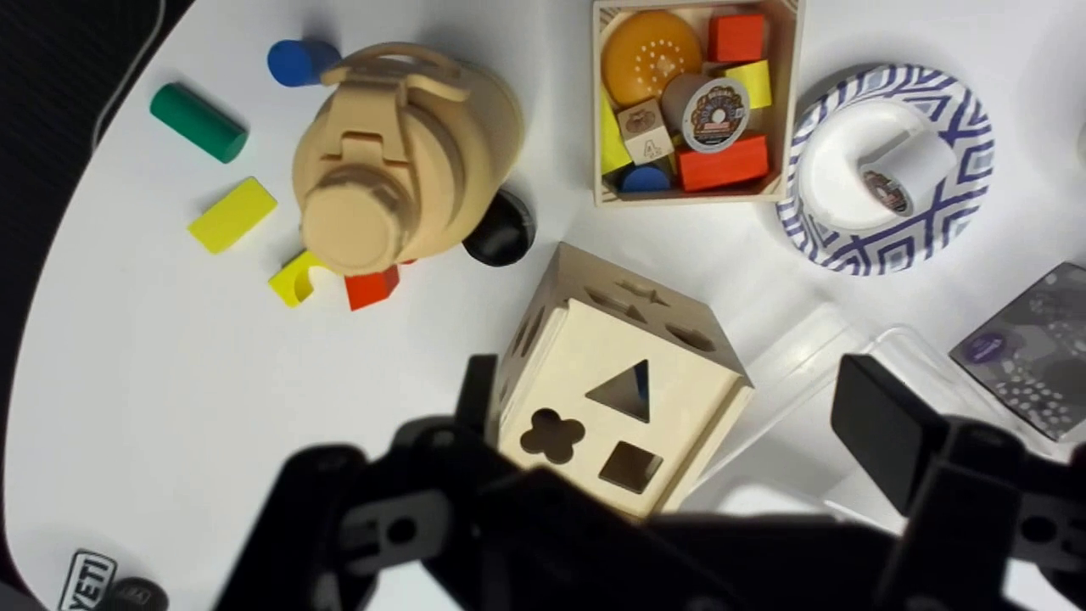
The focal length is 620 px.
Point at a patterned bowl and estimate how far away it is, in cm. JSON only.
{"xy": [880, 249], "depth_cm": 48.8}
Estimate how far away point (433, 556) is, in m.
0.115
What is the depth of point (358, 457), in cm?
10.9
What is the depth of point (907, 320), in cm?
53.2
